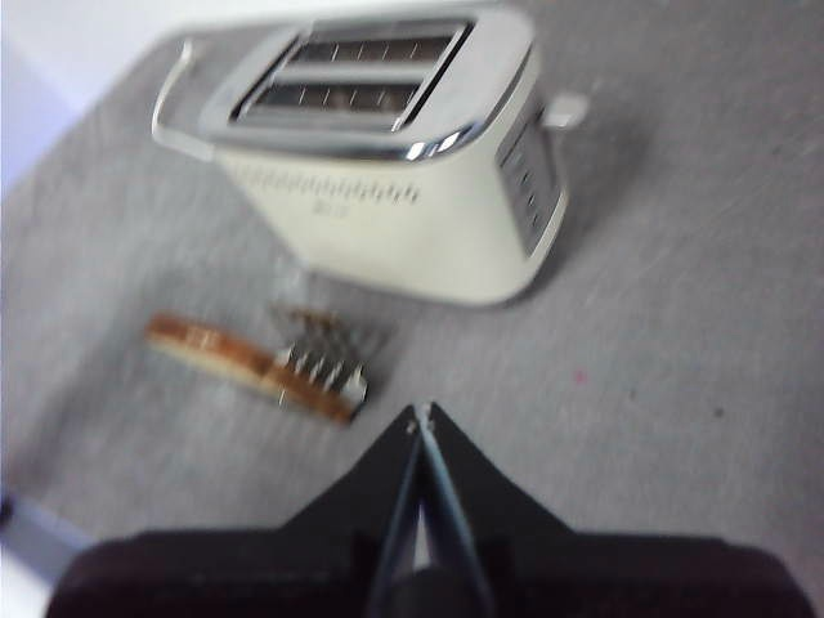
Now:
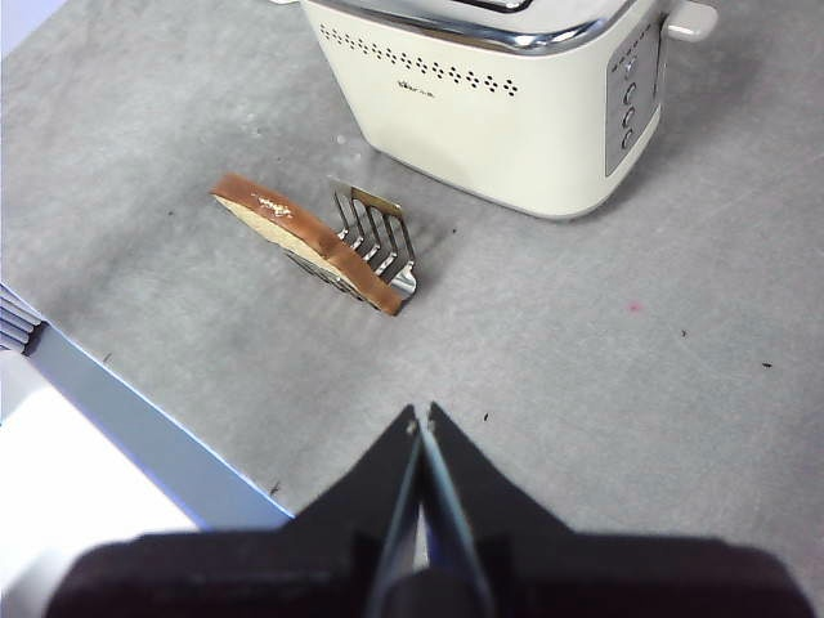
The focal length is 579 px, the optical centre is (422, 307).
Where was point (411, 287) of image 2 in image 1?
[362, 392]
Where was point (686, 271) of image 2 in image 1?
[622, 333]
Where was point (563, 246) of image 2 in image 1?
[502, 330]
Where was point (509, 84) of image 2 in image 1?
[410, 191]
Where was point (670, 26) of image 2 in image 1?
[546, 119]
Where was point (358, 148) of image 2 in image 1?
[295, 271]
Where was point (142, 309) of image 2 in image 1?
[91, 465]
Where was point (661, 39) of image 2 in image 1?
[544, 131]
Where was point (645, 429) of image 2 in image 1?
[614, 500]
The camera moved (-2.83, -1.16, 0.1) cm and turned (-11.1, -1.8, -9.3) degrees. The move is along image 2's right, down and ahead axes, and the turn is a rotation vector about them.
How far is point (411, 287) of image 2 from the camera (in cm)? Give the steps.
Same point in image 1: (362, 392)
Lens distortion: small
Corrected for the turn = (362, 392) rotated by (11.1, 1.8, 9.3) degrees = (377, 270)
Disparity in x = 377 - 411 = -34 px
Pixels from centre = 377 - 422 = -45 px
Depth = (focal length * move right - pixels from centre * move ahead) / disparity = (579 * (-2.83) - (-45) * 0.1) / (-34) = (-1638.57 - (-4.5)) / (-34) = -1634.07 / (-34) = 48.1 cm
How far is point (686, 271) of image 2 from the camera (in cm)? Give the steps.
Same point in image 1: (622, 333)
Lens distortion: small
Corrected for the turn = (622, 333) rotated by (11.1, 1.8, 9.3) degrees = (646, 255)
Disparity in x = 646 - 686 = -40 px
Pixels from centre = 646 - 422 = 224 px
Depth = (focal length * move right - pixels from centre * move ahead) / disparity = (579 * (-2.83) - 224 * 0.1) / (-40) = (-1638.57 - 22.4) / (-40) = -1660.97 / (-40) = 41.5 cm
